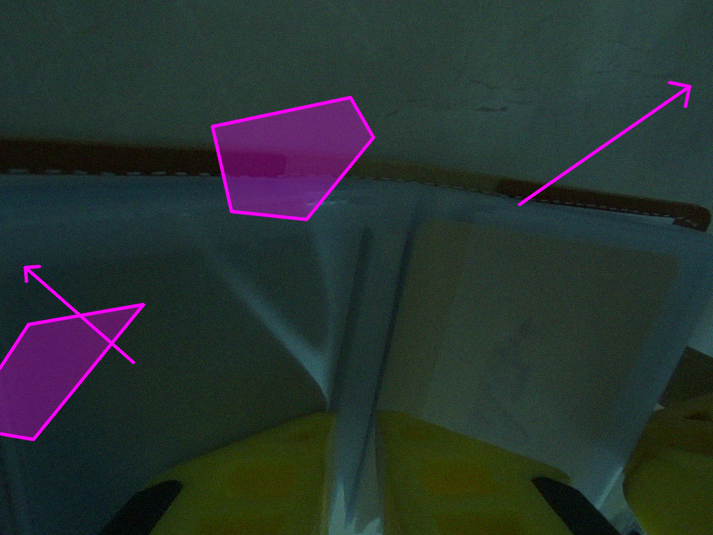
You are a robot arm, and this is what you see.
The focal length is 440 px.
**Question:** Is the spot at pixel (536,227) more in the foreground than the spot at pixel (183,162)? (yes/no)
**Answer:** no

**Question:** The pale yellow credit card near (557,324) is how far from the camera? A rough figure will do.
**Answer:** It's about 0.10 meters away.

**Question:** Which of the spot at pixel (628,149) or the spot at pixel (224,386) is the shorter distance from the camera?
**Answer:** That would be the spot at pixel (224,386).

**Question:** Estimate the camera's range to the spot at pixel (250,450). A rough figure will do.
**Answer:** Roughly 0.07 meters from the viewpoint.

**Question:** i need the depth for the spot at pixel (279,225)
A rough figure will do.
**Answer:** Looks like 0.07 meters.

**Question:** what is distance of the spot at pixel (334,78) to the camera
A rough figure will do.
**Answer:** The spot at pixel (334,78) sits about 0.07 meters away.

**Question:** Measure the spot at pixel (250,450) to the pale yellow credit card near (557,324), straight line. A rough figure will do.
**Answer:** 0.07 meters

